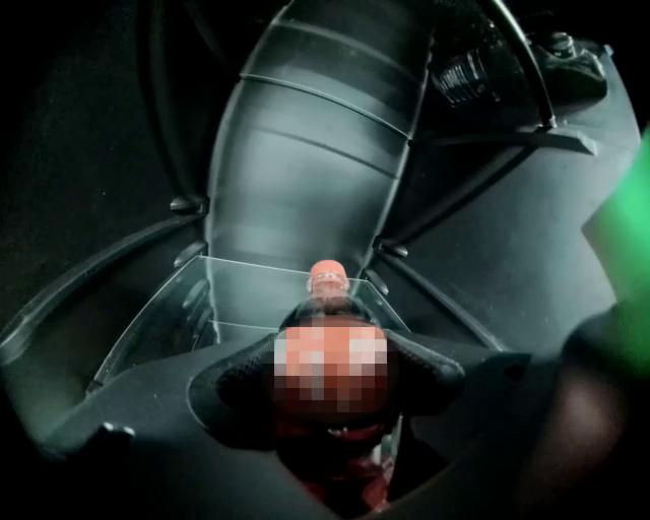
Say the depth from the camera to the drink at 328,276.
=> 105 mm
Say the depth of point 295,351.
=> 71 mm
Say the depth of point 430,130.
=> 167 mm
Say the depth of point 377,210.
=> 251 mm
